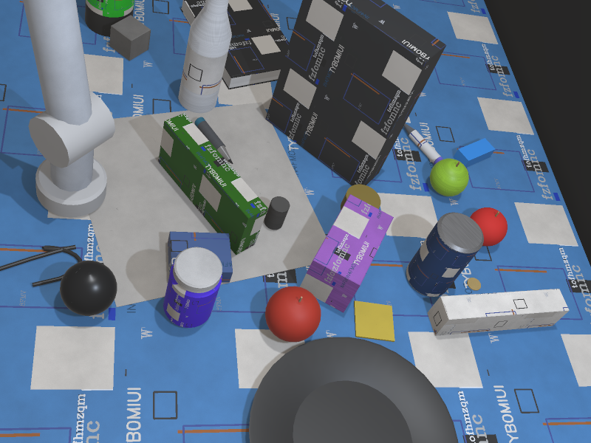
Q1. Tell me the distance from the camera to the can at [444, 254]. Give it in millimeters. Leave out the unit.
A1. 974

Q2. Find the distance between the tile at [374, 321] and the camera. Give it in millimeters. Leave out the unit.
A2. 1002

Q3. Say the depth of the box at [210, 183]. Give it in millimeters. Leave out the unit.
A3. 981

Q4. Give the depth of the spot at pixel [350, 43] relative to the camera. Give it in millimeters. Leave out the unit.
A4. 987

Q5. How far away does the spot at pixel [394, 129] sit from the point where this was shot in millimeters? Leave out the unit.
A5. 1044

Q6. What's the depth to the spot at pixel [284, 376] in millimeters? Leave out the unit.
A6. 910

